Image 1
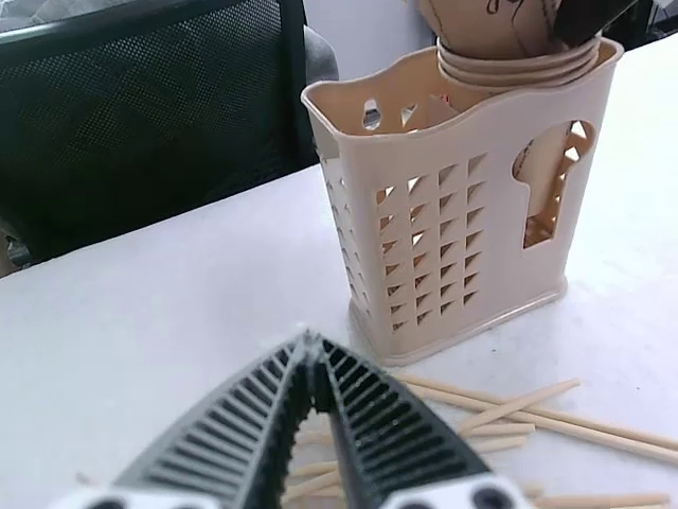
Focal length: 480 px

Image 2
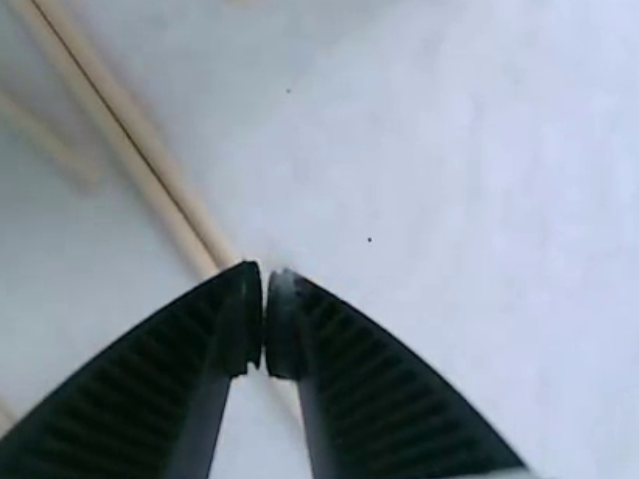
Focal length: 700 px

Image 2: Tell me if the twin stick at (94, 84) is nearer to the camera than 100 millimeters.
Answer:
No.
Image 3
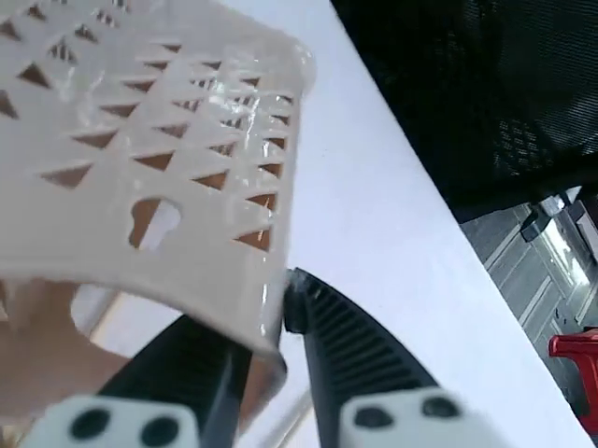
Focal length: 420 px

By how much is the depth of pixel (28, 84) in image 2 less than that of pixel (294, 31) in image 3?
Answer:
155 millimeters.
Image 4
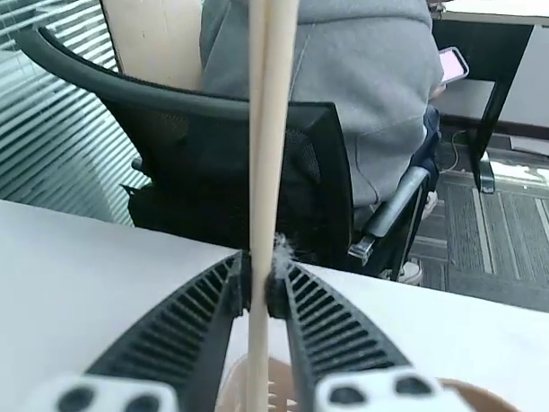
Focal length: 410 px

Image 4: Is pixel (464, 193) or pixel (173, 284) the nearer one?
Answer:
Pixel (173, 284).
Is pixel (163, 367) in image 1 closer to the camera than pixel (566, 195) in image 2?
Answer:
No.
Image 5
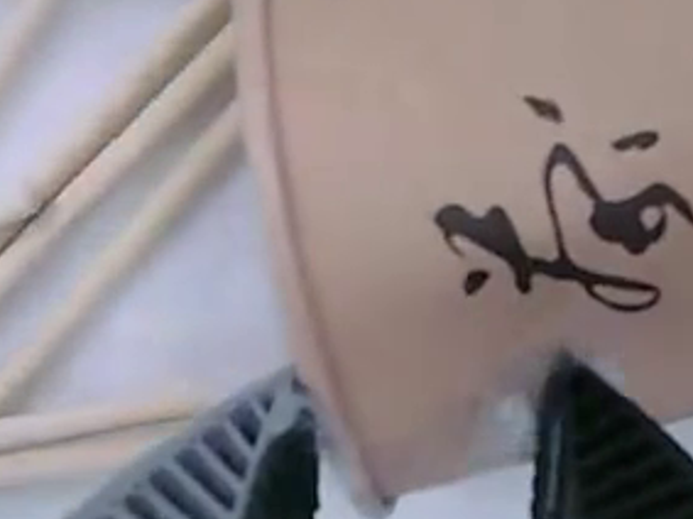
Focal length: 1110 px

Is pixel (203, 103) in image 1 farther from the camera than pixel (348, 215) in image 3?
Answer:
Yes.
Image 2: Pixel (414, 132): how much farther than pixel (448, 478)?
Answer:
About 95 millimeters.
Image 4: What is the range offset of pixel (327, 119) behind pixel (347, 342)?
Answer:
About 314 millimeters.
